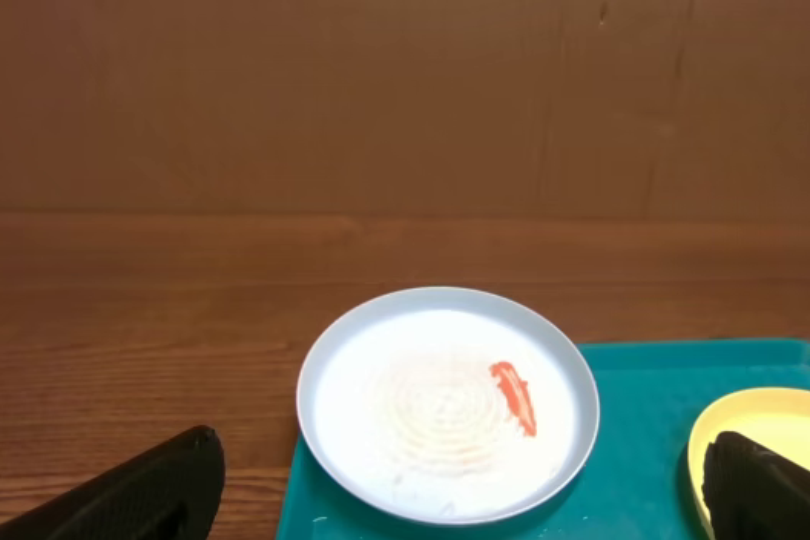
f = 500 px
Tell me how far the end effector's fingertips are from the turquoise tray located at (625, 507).
Answer:
roughly 22.0 centimetres
How far in the gripper's pointing direction does the plate located at (448, 398) lie beyond the fingertips?
Answer:
Roughly 18.5 centimetres.
Quick one: lateral offset from the jaws to the plate located at (448, 398)?
Answer:
From here, 1.1 centimetres left.
